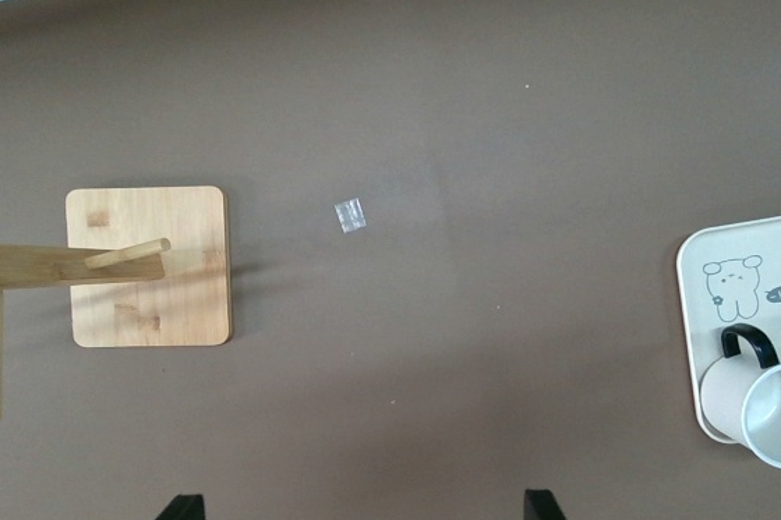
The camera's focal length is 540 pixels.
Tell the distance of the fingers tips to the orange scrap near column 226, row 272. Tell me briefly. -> The camera can't see the orange scrap from here.
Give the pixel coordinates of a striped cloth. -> This photo doesn't show any striped cloth.
Give the pixel coordinates of a tiny pale scrap. -> column 350, row 215
